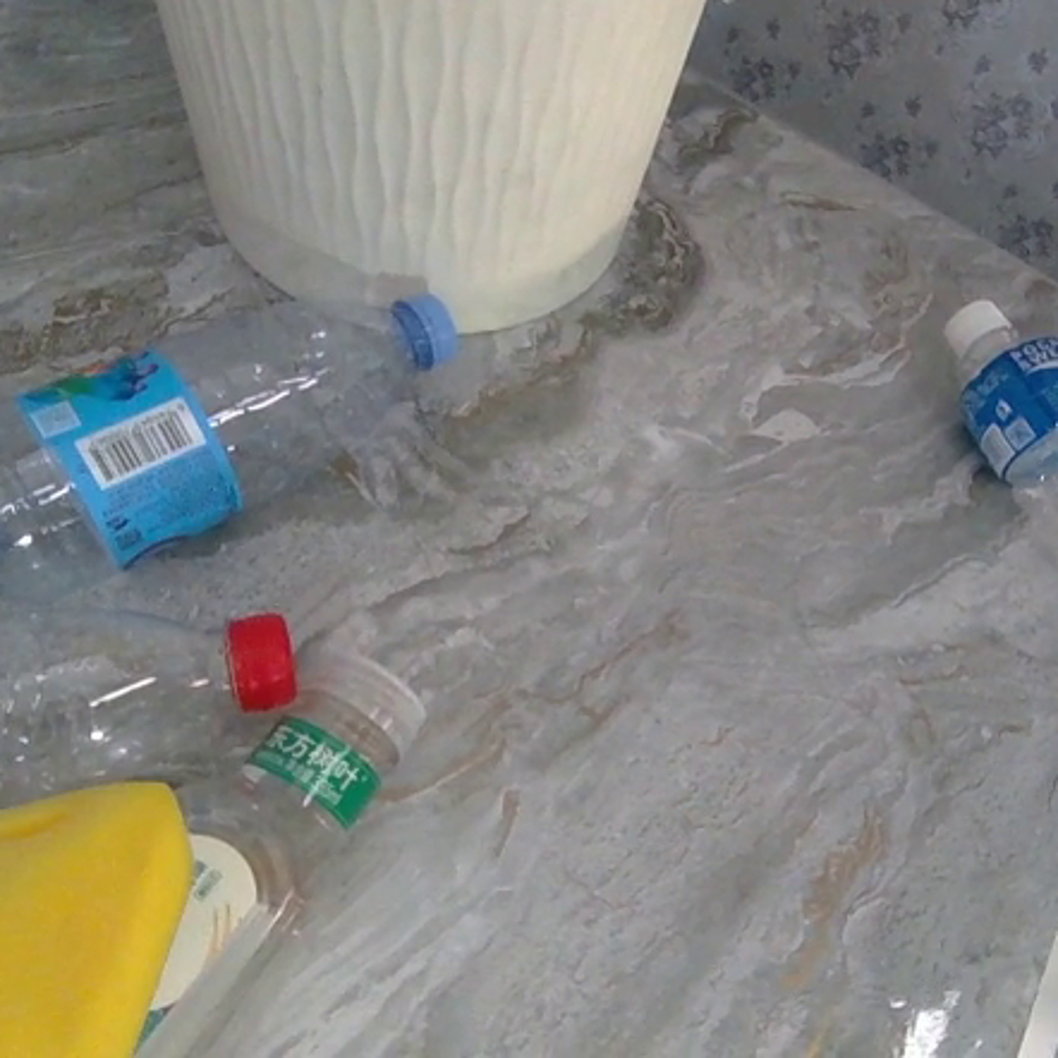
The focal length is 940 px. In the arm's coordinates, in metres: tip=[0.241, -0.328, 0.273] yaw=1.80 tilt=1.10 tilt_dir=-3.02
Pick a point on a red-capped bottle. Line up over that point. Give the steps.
Red-capped bottle: pixel (101, 702)
Spot straight below the gripper: below the image
Offset right in the image ≈ -0.147 m
Offset up in the image ≈ 0.107 m
Image right, in the arm's axes = (cos(yaw), sin(yaw)) = (cos(1.80), sin(1.80)) = (-0.227, 0.974)
Image up, in the arm's axes = (-sin(yaw), cos(yaw)) = (-0.974, -0.227)
Move = offset right × image right + offset up × image up = -0.147 × (-0.227, 0.974) + 0.107 × (-0.974, -0.227) = (-0.071, -0.167) m
New position = tip + move = (0.241, -0.328) + (-0.071, -0.167) = (0.170, -0.495) m
Distance to move = √((-0.071)² + (-0.167)²) = 0.181 m
Lined up already (within 0.02 m)? 0.181 ≥ 0.02, so no
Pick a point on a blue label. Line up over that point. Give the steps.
Blue label: pixel (123, 455)
Spot straight below the gripper: below the image
Offset right in the image ≈ -0.145 m
Offset up in the image ≈ 0.168 m
Image right, in the arm's axes = (cos(yaw), sin(yaw)) = (cos(1.80), sin(1.80)) = (-0.227, 0.974)
Image up, in the arm's axes = (-sin(yaw), cos(yaw)) = (-0.974, -0.227)
Move = offset right × image right + offset up × image up = -0.145 × (-0.227, 0.974) + 0.168 × (-0.974, -0.227) = (-0.131, -0.179) m
New position = tip + move = (0.241, -0.328) + (-0.131, -0.179) = (0.110, -0.507) m
Distance to move = √((-0.131)² + (-0.179)²) = 0.222 m
Lined up already (within 0.02 m)? 0.222 ≥ 0.02, so no
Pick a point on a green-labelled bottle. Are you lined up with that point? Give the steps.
Green-labelled bottle: pixel (314, 762)
Spot straight below the gripper: below the image
Offset right in the image ≈ -0.063 m
Offset up in the image ≈ 0.076 m
Image right, in the arm's axes = (cos(yaw), sin(yaw)) = (cos(1.80), sin(1.80)) = (-0.227, 0.974)
Image up, in the arm's axes = (-sin(yaw), cos(yaw)) = (-0.974, -0.227)
Move = offset right × image right + offset up × image up = -0.063 × (-0.227, 0.974) + 0.076 × (-0.974, -0.227) = (-0.060, -0.079) m
New position = tip + move = (0.241, -0.328) + (-0.060, -0.079) = (0.181, -0.407) m
Distance to move = √((-0.060)² + (-0.079)²) = 0.099 m
Lined up (within 0.02 m)? 0.099 ≥ 0.02, so no
